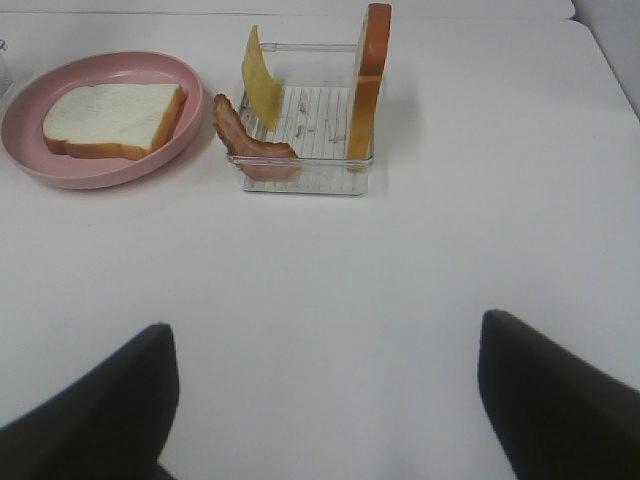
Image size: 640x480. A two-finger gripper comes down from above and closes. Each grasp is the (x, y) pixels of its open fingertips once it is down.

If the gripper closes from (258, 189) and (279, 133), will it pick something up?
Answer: Yes

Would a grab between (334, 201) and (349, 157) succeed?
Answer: No

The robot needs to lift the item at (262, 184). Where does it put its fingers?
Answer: [[291, 193], [302, 151]]

